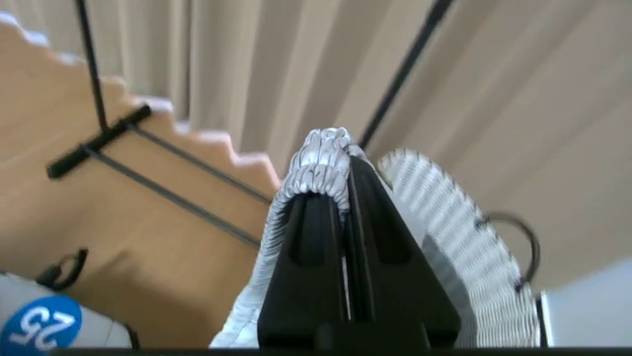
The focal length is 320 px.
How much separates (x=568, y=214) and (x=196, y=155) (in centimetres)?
108.3

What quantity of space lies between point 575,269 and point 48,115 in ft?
5.366

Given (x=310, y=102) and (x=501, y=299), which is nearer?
(x=501, y=299)

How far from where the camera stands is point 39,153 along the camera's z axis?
0.905m

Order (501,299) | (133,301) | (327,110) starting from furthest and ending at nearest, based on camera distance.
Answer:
(327,110), (133,301), (501,299)

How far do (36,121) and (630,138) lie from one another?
1.543 metres

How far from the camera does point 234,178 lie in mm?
1051

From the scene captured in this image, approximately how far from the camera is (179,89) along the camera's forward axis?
43.68 inches

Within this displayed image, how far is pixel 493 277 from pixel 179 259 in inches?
29.29

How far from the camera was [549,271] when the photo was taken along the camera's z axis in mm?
952

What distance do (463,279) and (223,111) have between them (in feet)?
2.968

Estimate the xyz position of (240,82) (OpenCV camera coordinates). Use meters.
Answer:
(-0.236, -0.310, 1.031)

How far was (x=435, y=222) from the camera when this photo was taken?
71.7cm

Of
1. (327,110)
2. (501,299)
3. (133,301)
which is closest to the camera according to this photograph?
(501,299)

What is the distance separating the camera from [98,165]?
94.0 centimetres

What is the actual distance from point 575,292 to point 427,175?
648 millimetres

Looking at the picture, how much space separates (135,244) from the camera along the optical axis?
2.767 ft

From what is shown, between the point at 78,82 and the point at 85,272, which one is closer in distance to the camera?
the point at 85,272

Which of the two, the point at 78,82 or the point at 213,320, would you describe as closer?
the point at 213,320

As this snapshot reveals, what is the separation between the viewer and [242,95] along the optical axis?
1.060 metres

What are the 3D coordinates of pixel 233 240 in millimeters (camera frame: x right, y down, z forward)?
(-232, 180, 930)

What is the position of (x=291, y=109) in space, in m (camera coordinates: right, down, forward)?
(-0.072, -0.229, 1.059)

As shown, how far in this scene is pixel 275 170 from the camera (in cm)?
111.9
